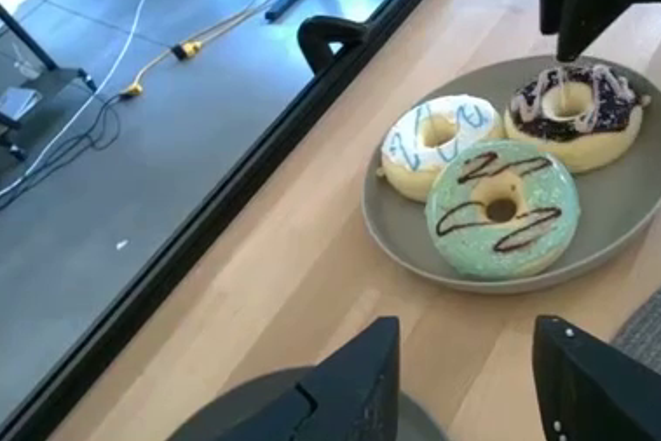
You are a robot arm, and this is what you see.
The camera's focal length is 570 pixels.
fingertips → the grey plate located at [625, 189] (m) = 0.25
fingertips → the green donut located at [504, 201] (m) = 0.22
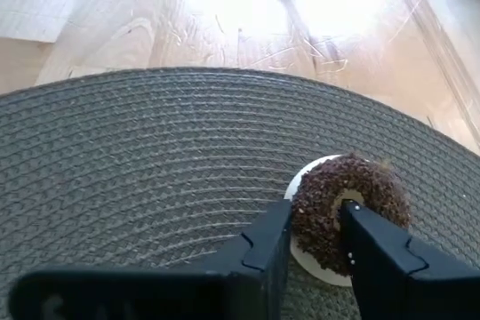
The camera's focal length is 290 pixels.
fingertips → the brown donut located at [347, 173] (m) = 0.02
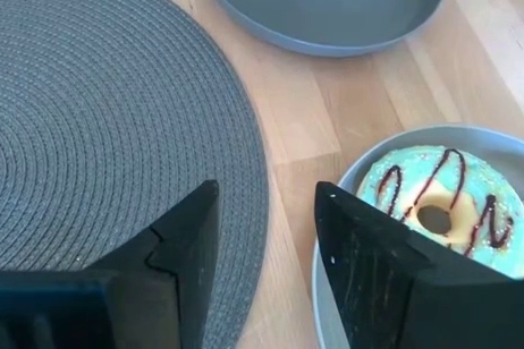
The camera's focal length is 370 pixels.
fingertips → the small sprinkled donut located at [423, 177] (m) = 0.12
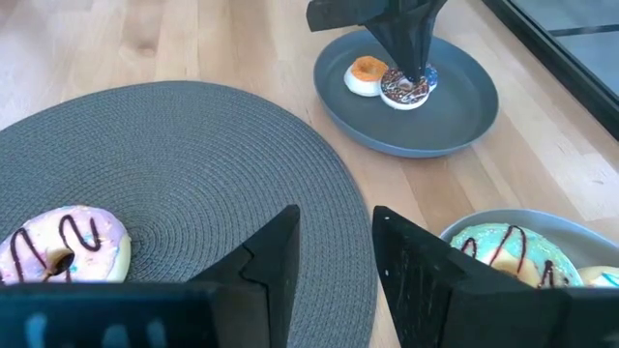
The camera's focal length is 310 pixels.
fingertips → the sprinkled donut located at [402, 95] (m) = 0.24
